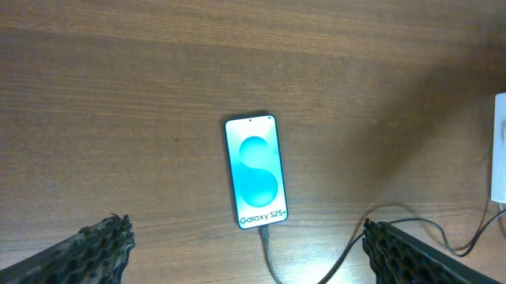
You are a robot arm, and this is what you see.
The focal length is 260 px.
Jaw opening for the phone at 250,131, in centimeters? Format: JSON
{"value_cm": 7.3}
